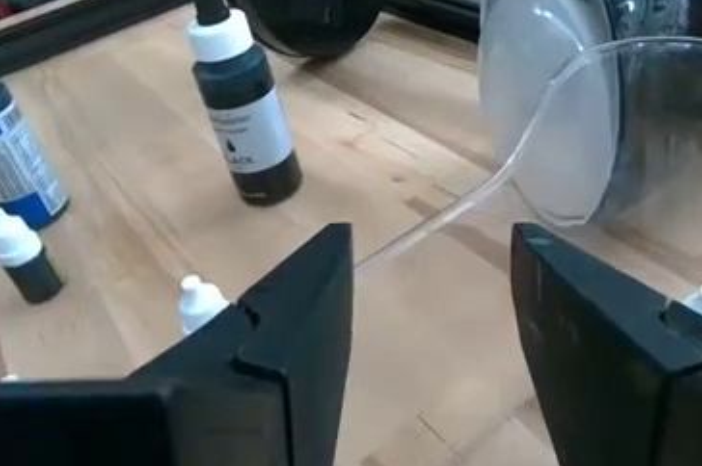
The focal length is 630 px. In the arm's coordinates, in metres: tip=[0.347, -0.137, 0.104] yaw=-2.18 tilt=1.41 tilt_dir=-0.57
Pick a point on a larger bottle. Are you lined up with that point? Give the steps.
Larger bottle: at (234, 74)
Where the gripper would land if lowered straight down: below the picture
Error right in the picture: about -0.085 m
Error up in the picture: about 0.176 m
Picture right, in the arm's axes = (cos(yaw), sin(yaw)) = (cos(-2.18), sin(-2.18)) = (-0.572, -0.820)
Picture up, in the arm's axes = (-sin(yaw), cos(yaw)) = (0.820, -0.572)
Move = error right * picture right + error up * picture up = -0.085 * (-0.572, -0.820) + 0.176 * (0.820, -0.572) = (0.193, -0.031) m
New position = tip + move = (0.347, -0.137) + (0.193, -0.031) = (0.540, -0.168) m
Distance to move = sqrt(0.193^2 + (-0.031)^2) = 0.195 m
Lined up (within 0.02 m)? 0.195 >= 0.02, so no
